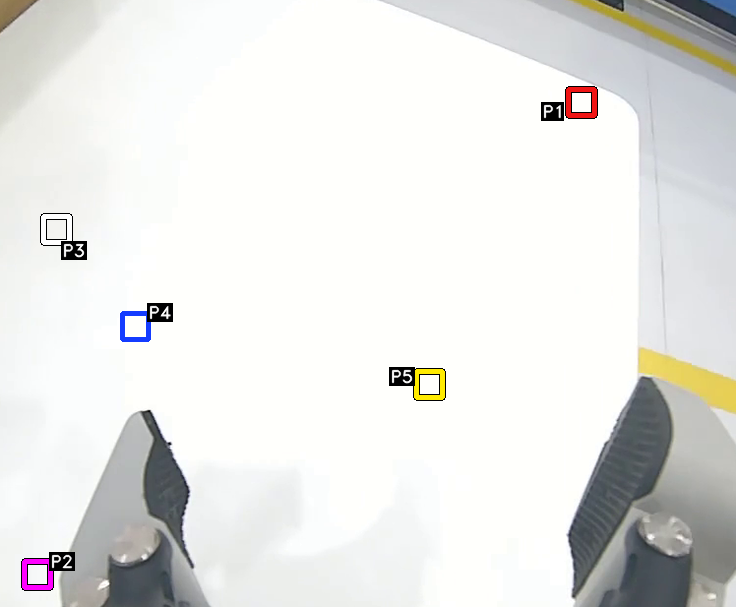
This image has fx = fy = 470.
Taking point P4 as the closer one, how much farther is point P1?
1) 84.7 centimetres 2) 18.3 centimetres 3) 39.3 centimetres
2)
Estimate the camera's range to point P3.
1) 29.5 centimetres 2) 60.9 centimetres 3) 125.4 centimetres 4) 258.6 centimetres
1)
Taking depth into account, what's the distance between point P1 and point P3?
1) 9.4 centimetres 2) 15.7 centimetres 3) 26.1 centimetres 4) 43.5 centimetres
4)
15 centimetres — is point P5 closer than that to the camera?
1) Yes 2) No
2)
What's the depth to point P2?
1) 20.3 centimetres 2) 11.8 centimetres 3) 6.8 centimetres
1)
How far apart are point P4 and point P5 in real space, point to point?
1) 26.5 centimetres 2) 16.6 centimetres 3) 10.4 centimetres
2)
